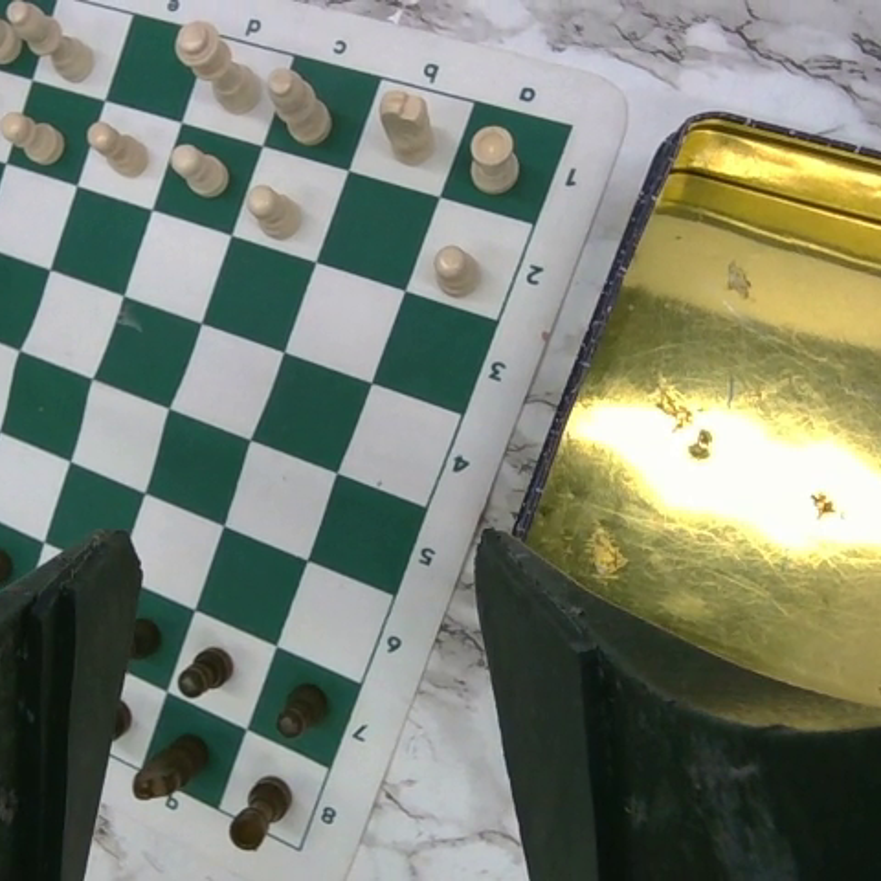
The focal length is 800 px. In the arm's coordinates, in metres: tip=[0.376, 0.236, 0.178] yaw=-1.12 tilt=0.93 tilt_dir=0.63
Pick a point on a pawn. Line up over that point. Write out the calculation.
Pawn: at (270, 206)
Going straight down, the gripper lands at: (419, 510)
Gap right in the picture ≈ -0.047 m
Gap up in the picture ≈ 0.111 m
Picture right, in the arm's axes = (cos(yaw), sin(yaw)) = (cos(-1.12), sin(-1.12)) = (0.436, -0.900)
Picture up, in the arm's axes = (-sin(yaw), cos(yaw)) = (0.900, 0.436)
Move = gap right × picture right + gap up × picture up = -0.047 × (0.436, -0.900) + 0.111 × (0.900, 0.436) = (0.079, 0.091) m
Target = tip + move = (0.376, 0.236) + (0.079, 0.091) = (0.455, 0.327) m
Distance to move = √(0.079² + 0.091²) = 0.121 m
Lined up before moving (within 0.02 m)? 0.121 ≥ 0.02, so no
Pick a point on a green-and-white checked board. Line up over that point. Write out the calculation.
Green-and-white checked board: at (81, 362)
Going straight down, the gripper lands at: (419, 510)
Gap right in the picture ≈ -0.141 m
Gap up in the picture ≈ 0.063 m
Picture right, in the arm's axes = (cos(yaw), sin(yaw)) = (cos(-1.12), sin(-1.12)) = (0.436, -0.900)
Picture up, in the arm's axes = (-sin(yaw), cos(yaw)) = (0.900, 0.436)
Move = gap right × picture right + gap up × picture up = -0.141 × (0.436, -0.900) + 0.063 × (0.900, 0.436) = (-0.005, 0.154) m
Target = tip + move = (0.376, 0.236) + (-0.005, 0.154) = (0.371, 0.390) m
Distance to move = √((-0.005)² + 0.154²) = 0.154 m
Lined up before moving (within 0.02 m)? 0.154 ≥ 0.02, so no
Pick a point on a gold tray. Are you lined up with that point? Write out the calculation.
Gold tray: at (821, 485)
Going straight down, the gripper lands at: (419, 510)
Gap right in the picture ≈ 0.137 m
Gap up in the picture ≈ 0.008 m
Picture right, in the arm's axes = (cos(yaw), sin(yaw)) = (cos(-1.12), sin(-1.12)) = (0.436, -0.900)
Picture up, in the arm's axes = (-sin(yaw), cos(yaw)) = (0.900, 0.436)
Move = gap right × picture right + gap up × picture up = 0.137 × (0.436, -0.900) + 0.008 × (0.900, 0.436) = (0.067, -0.120) m
Target = tip + move = (0.376, 0.236) + (0.067, -0.120) = (0.443, 0.116) m
Distance to move = √(0.067² + (-0.120)²) = 0.137 m
Lined up (within 0.02 m)? 0.137 ≥ 0.02, so no
